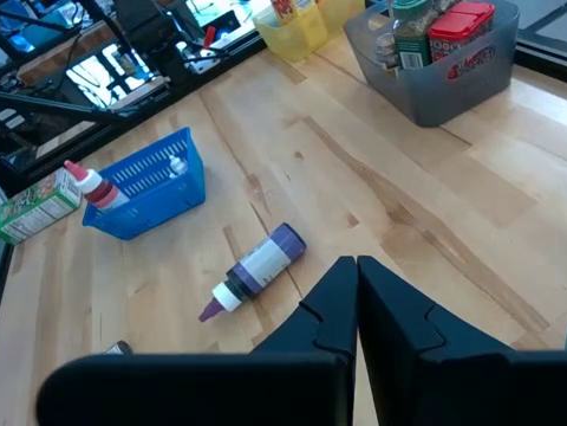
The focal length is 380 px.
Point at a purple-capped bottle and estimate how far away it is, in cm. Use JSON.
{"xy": [277, 252], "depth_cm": 36.0}
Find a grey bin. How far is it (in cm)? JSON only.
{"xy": [431, 98], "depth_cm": 40.6}
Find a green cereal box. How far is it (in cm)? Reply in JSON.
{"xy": [49, 200], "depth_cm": 58.3}
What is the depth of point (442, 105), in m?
0.41
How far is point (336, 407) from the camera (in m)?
0.04
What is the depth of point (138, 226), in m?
0.49
